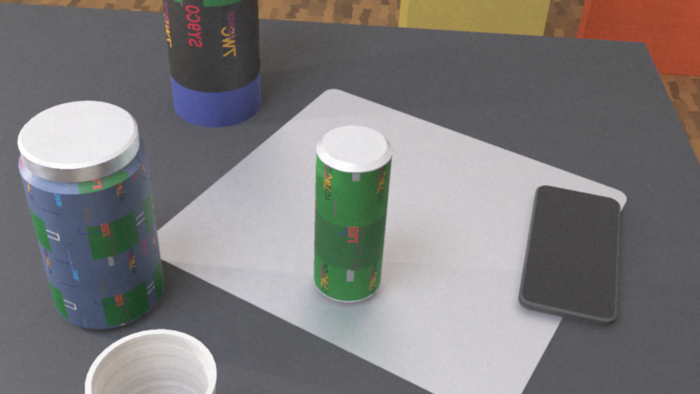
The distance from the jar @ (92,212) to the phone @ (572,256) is 37.9 centimetres.
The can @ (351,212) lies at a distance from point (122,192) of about 15.5 centimetres.
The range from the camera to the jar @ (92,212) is 54.3 centimetres.
